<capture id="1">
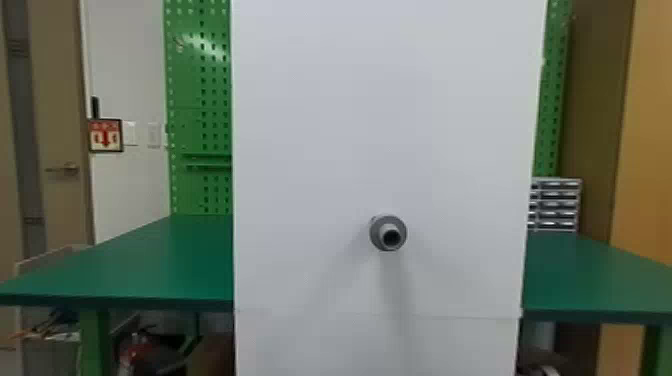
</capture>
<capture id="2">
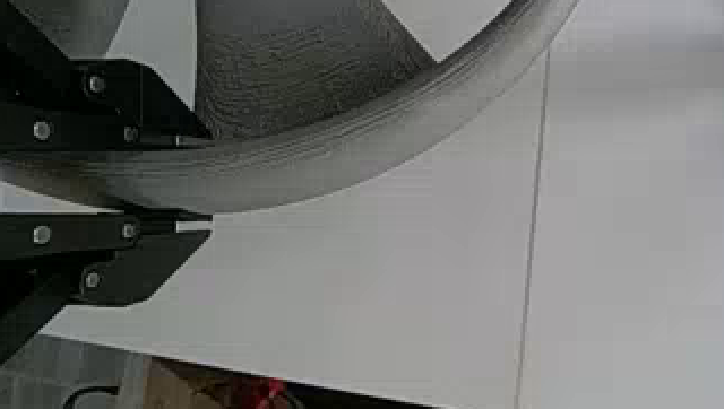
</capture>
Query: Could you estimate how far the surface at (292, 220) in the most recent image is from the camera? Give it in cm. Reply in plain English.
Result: That's 39.8 centimeters.
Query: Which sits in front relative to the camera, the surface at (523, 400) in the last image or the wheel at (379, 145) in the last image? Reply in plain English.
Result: The wheel at (379, 145) in the last image is closer to the camera.
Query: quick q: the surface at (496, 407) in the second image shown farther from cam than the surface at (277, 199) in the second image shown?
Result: yep
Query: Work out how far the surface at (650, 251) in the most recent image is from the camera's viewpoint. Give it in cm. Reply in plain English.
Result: The depth is 33.1 centimeters.
